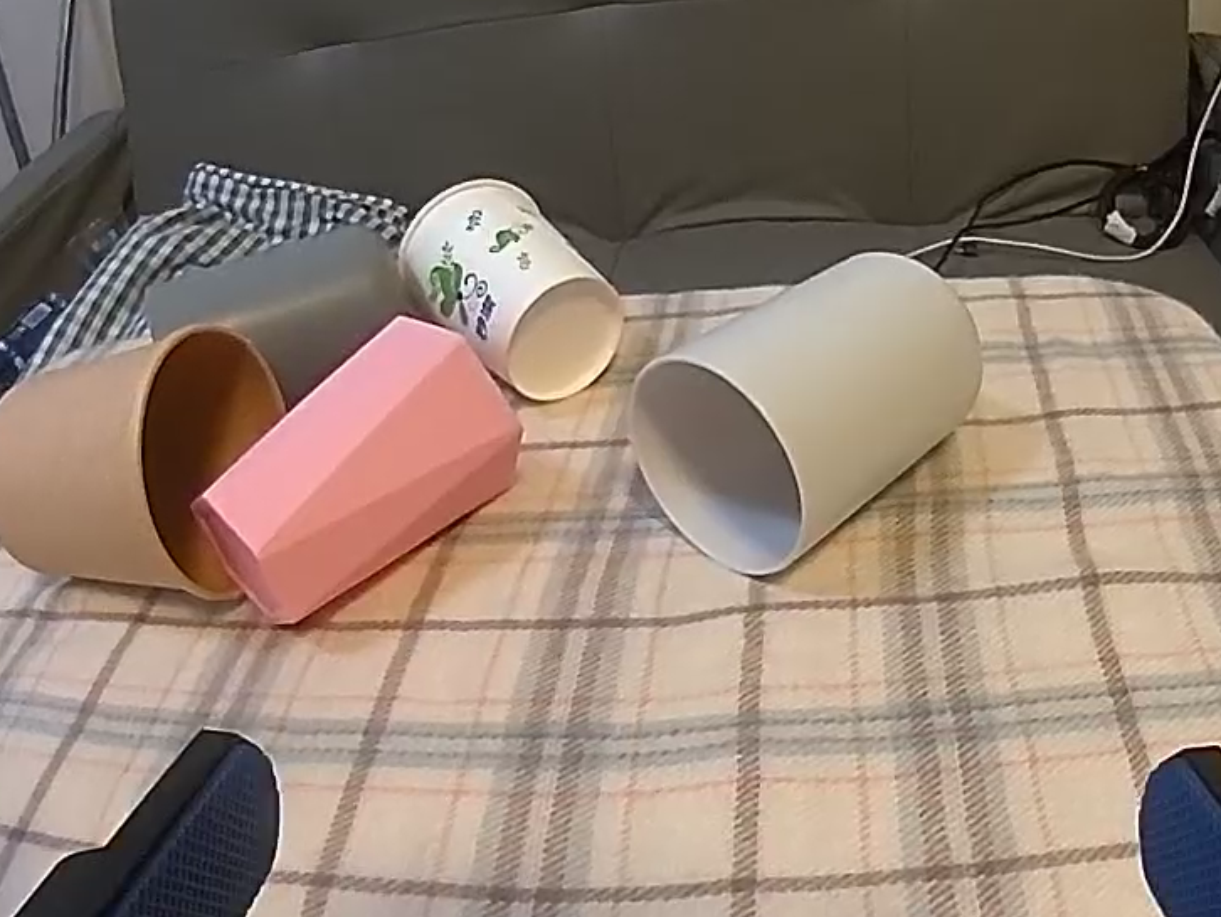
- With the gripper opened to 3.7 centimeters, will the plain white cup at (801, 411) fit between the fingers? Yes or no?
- no
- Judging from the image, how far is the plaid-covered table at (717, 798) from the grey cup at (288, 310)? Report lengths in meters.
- 0.251 meters
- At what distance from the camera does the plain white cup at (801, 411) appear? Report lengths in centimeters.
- 28.0 centimeters
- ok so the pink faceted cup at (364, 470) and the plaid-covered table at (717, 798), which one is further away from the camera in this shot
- the pink faceted cup
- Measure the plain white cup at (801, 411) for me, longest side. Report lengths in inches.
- 4.6 inches
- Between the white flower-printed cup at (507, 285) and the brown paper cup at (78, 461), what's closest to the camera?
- the brown paper cup
